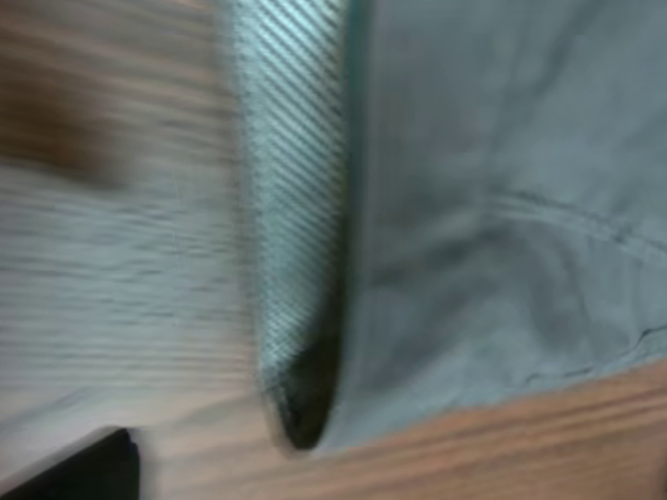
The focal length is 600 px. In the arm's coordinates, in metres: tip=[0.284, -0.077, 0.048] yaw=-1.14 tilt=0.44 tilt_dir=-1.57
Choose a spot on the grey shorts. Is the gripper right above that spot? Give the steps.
Grey shorts: pixel (610, 136)
Going straight down, the gripper lands at: (304, 250)
Error right in the picture ~ 0.085 m
Error up in the picture ~ 0.014 m
Picture right, in the arm's axes = (cos(yaw), sin(yaw)) = (cos(-1.14), sin(-1.14)) = (0.418, -0.909)
Picture up, in the arm's axes = (-sin(yaw), cos(yaw)) = (0.909, 0.418)
Move = error right * picture right + error up * picture up = 0.085 * (0.418, -0.909) + 0.014 * (0.909, 0.418) = (0.048, -0.071) m
Target = tip + move = (0.284, -0.077) + (0.048, -0.071) = (0.332, -0.148) m
Distance to move = sqrt(0.048**2 + (-0.071)**2) = 0.086 m
Lined up (within 0.02 m)? 0.086 >= 0.02, so no
